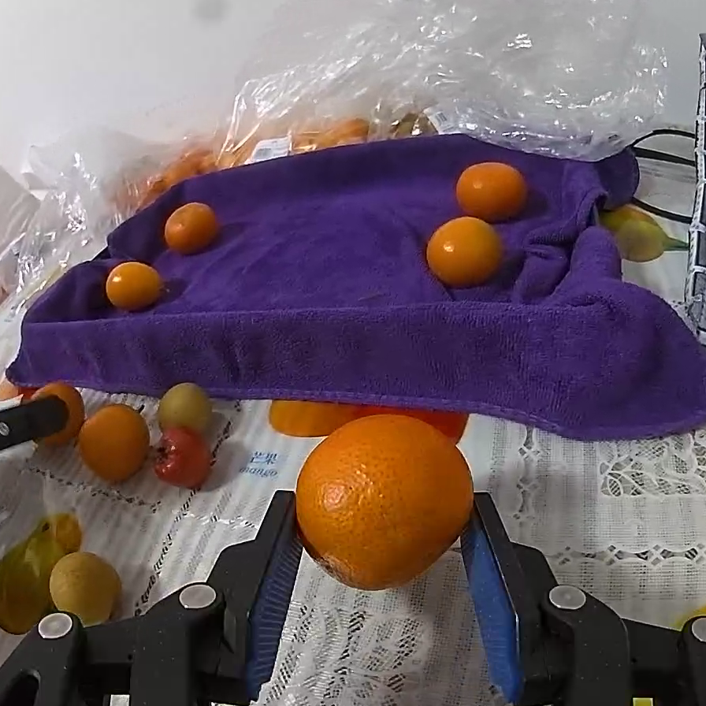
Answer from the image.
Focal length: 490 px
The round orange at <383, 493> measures 4.0 centimeters across.
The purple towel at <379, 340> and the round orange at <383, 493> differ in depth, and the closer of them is the round orange.
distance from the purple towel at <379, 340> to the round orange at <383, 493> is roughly 8.3 centimeters
